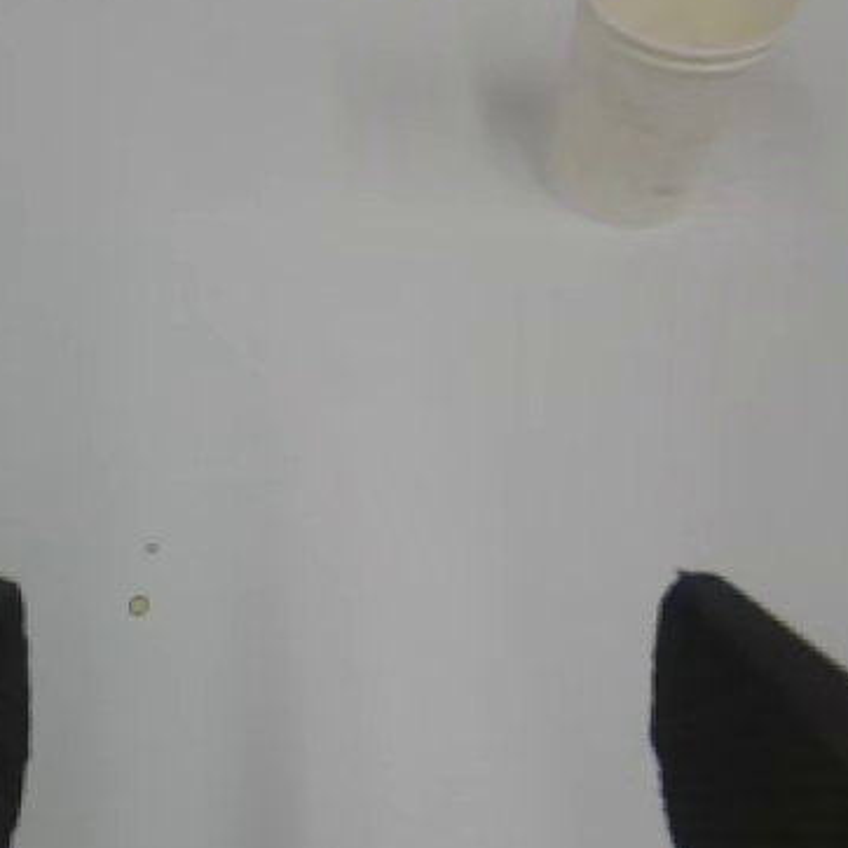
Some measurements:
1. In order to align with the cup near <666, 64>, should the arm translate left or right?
right
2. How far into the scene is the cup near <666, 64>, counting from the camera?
357 mm
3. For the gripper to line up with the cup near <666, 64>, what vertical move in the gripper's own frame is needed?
up: 29 mm
